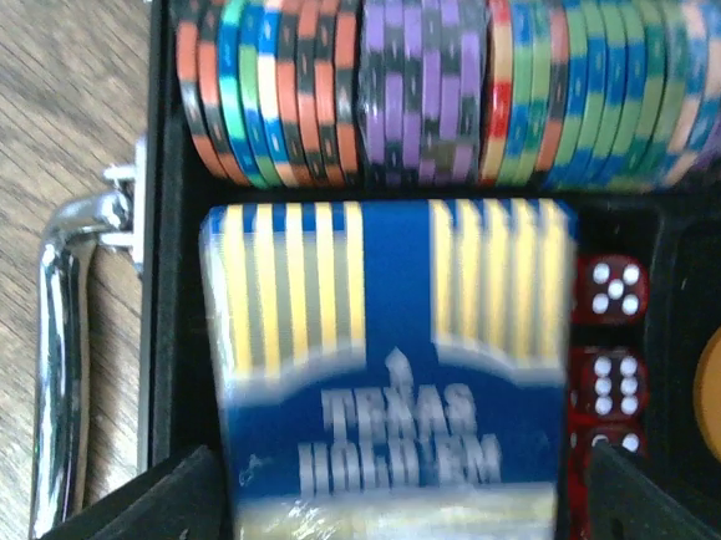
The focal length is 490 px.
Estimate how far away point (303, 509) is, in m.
0.092
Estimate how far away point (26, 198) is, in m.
0.133
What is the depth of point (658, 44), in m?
0.088
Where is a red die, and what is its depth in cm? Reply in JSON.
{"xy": [613, 285], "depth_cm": 11.0}
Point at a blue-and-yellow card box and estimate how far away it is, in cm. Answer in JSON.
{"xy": [389, 335], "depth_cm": 8.8}
